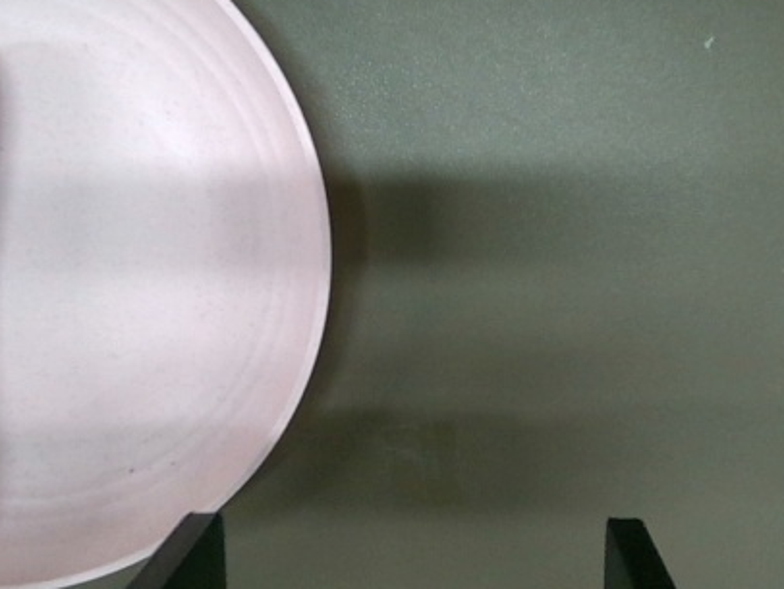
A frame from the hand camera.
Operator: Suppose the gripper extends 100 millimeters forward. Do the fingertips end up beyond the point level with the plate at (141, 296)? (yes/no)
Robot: Yes.
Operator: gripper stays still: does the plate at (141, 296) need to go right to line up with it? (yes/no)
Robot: Yes.
